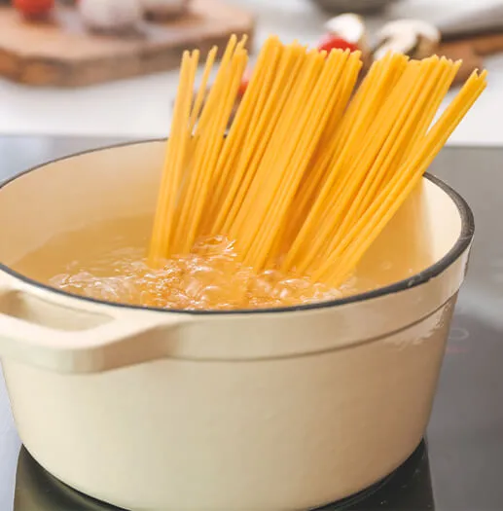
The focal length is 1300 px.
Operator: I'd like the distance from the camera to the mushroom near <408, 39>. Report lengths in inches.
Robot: 39.1 in
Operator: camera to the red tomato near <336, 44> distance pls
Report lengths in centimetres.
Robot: 94.8 cm
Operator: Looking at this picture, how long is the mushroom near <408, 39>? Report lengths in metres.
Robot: 0.048 m
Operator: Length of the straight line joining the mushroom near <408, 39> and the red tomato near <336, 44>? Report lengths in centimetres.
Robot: 7.5 cm
